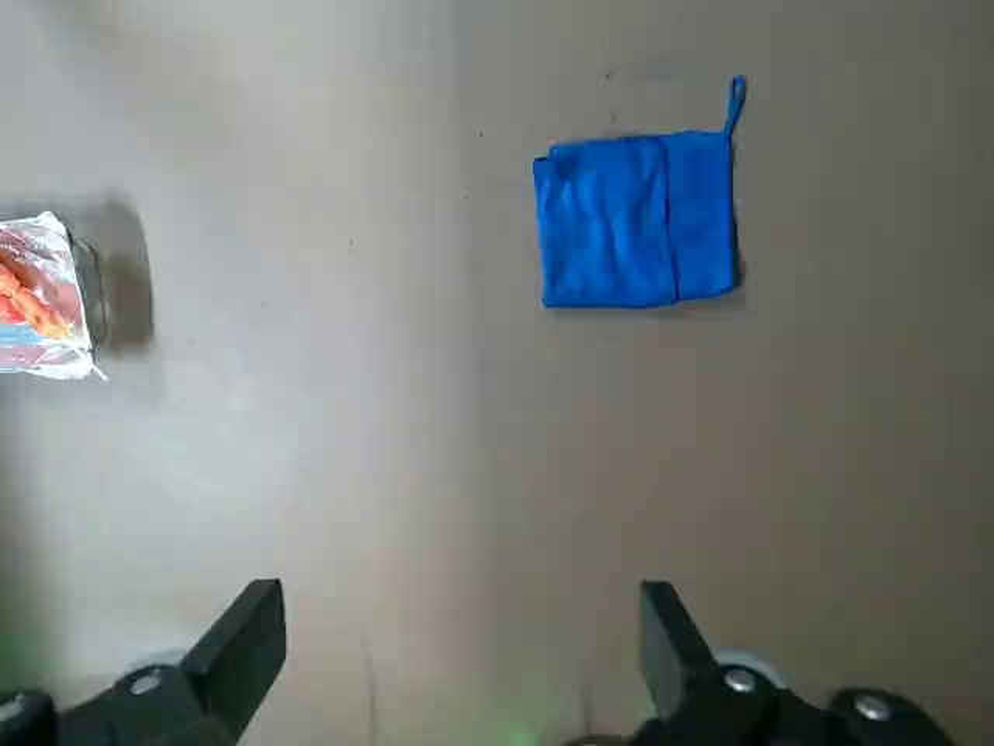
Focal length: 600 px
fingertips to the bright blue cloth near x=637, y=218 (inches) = 17.4
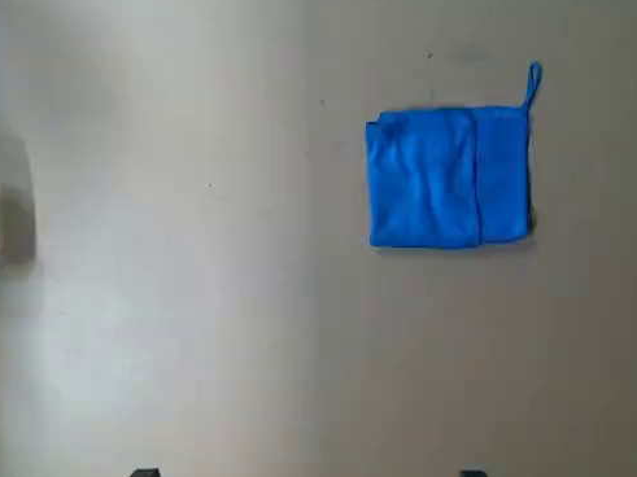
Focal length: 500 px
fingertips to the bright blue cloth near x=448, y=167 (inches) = 17.5
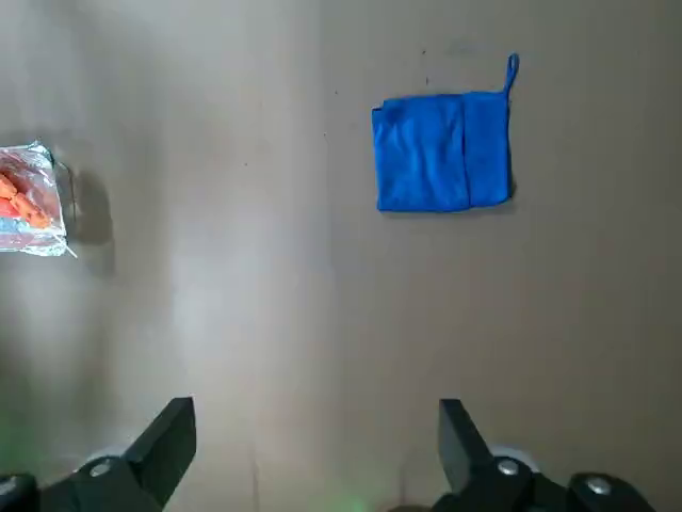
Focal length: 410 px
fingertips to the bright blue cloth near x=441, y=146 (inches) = 17.5
